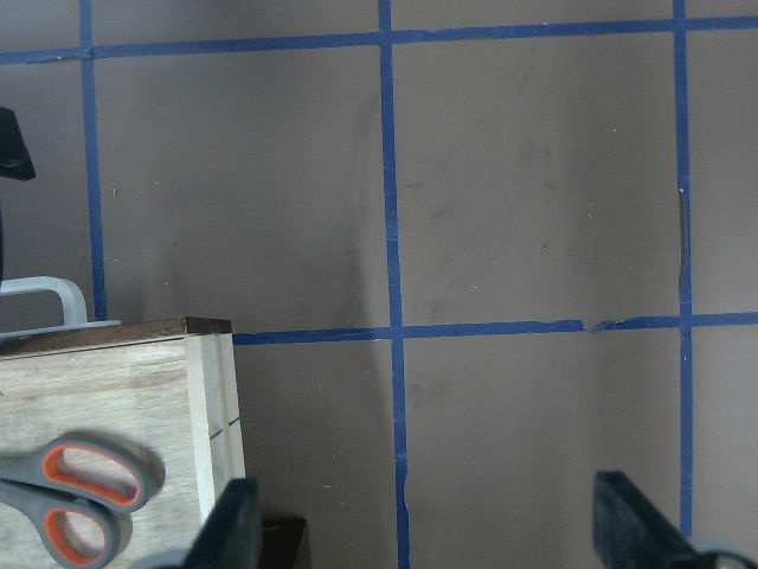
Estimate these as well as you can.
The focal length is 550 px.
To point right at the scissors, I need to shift 214 mm to the left and 82 mm down.
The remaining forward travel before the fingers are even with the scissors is 165 mm.
